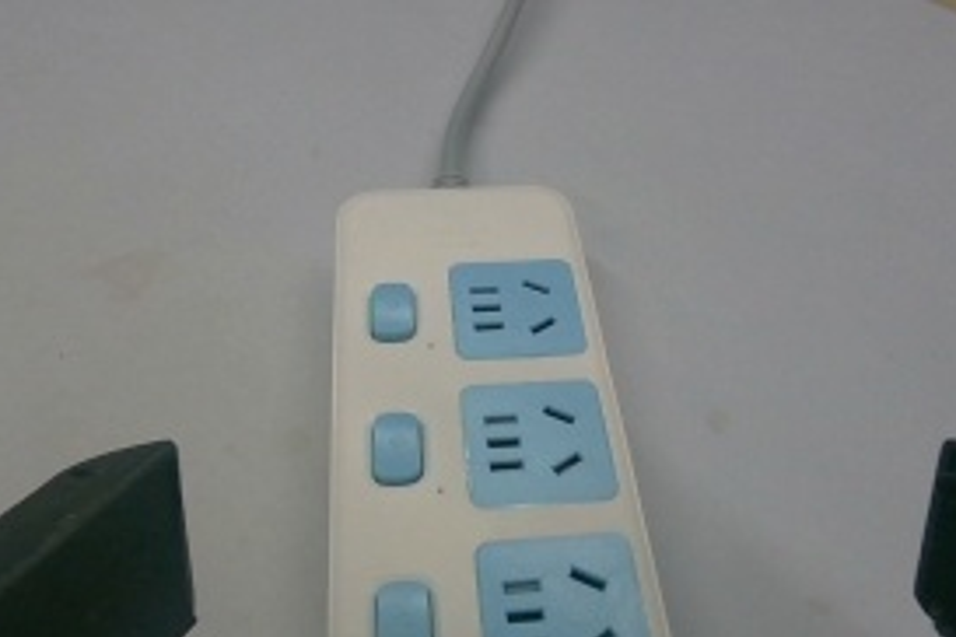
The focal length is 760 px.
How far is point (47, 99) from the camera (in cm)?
29.3
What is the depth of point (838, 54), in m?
0.332
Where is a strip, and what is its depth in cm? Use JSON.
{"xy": [499, 509], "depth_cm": 17.1}
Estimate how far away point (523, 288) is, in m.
0.207
